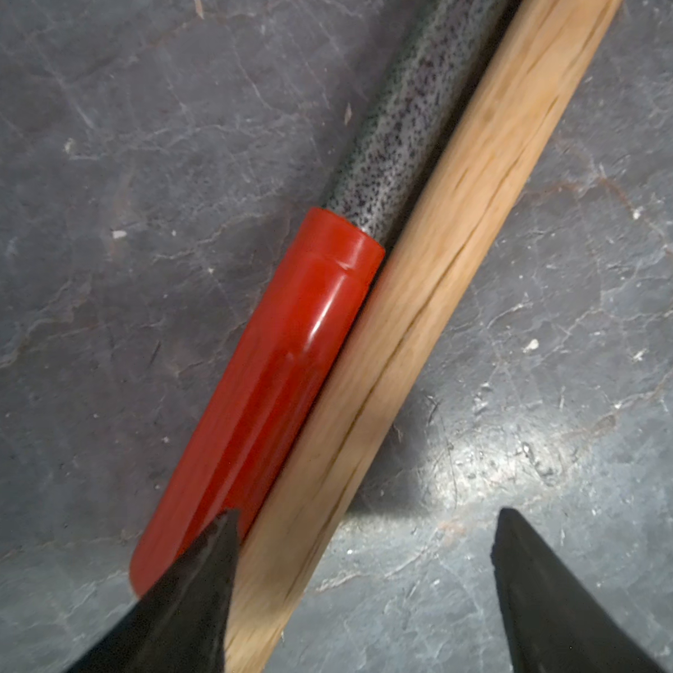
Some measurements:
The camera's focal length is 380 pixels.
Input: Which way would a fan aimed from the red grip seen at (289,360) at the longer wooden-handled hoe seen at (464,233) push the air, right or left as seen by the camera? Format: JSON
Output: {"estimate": "right"}
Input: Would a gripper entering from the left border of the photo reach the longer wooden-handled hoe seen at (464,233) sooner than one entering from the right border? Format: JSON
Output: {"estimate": "no"}
